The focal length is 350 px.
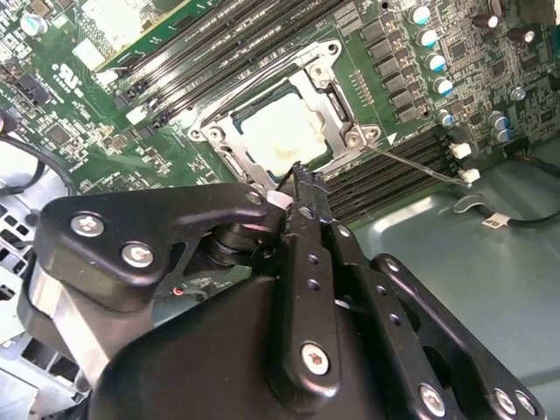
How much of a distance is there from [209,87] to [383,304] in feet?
0.517

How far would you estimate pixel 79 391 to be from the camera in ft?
0.788

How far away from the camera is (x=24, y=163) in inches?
9.45

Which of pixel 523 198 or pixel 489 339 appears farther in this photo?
pixel 523 198

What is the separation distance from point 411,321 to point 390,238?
140 mm

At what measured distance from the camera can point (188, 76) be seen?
192mm

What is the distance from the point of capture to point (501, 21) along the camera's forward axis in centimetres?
17.7

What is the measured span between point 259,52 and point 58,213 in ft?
0.489

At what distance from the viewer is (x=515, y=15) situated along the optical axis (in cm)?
17.6

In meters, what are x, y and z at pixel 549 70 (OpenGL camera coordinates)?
(0.152, 0.077, -0.192)

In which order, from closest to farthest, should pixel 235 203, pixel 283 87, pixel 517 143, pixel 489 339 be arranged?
pixel 235 203
pixel 489 339
pixel 283 87
pixel 517 143

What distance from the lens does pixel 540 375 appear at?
139 millimetres

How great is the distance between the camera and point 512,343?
6.01 inches

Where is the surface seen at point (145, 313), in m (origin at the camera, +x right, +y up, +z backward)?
(-0.027, -0.021, -0.070)

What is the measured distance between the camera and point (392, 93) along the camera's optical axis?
198mm

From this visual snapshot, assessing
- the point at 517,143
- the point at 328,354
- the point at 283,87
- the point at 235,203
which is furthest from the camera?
the point at 517,143

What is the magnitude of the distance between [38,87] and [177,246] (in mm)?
171

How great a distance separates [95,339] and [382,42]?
0.182 meters

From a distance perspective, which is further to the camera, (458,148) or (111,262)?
(458,148)

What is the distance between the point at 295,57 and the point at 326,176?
0.078 meters

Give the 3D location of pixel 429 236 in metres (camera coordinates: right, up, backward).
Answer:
(0.096, -0.018, -0.221)

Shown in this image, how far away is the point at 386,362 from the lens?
71 millimetres
